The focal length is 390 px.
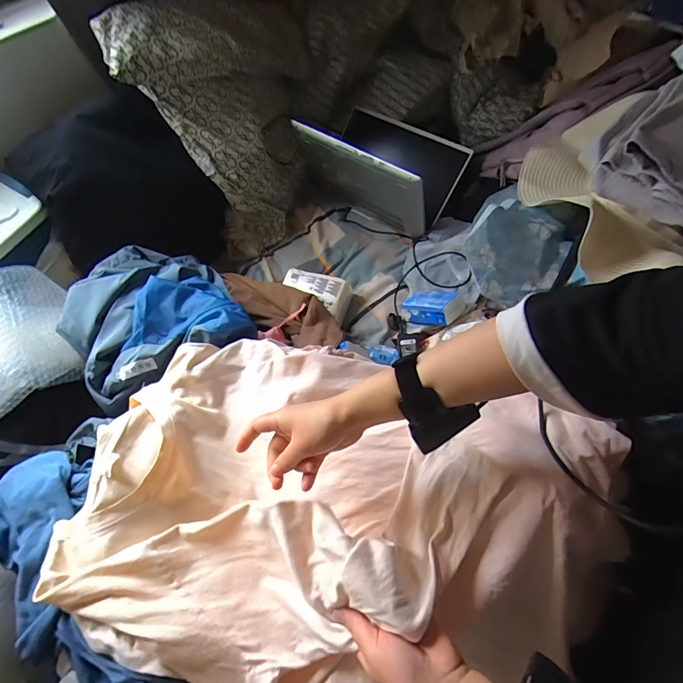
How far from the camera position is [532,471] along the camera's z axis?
1.319 feet

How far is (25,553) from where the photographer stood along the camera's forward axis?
44.1 cm

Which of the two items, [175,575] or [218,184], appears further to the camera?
[218,184]

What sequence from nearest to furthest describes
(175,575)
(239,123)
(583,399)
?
1. (583,399)
2. (175,575)
3. (239,123)

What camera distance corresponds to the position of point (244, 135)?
0.779m

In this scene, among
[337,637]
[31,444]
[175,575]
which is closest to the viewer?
[337,637]

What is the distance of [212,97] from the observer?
73.5cm

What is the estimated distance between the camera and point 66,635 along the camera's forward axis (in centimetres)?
41.1

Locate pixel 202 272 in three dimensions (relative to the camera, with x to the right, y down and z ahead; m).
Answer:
(-0.265, -0.130, 0.745)

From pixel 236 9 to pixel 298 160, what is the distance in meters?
0.293

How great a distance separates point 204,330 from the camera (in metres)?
0.575

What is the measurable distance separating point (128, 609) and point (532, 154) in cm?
75.8

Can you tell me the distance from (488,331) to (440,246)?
538mm

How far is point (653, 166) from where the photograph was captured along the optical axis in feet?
1.301

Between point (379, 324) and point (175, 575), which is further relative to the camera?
point (379, 324)

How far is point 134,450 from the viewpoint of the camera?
48.4cm

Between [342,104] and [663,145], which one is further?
[342,104]

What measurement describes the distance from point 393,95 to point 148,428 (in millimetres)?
859

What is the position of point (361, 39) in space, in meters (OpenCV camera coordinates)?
(0.042, -0.650, 0.843)

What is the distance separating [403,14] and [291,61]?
25.3 centimetres

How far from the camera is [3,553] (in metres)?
0.452

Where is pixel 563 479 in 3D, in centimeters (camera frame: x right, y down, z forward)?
(22.1, 13.8, 39.0)

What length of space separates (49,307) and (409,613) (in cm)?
73.4
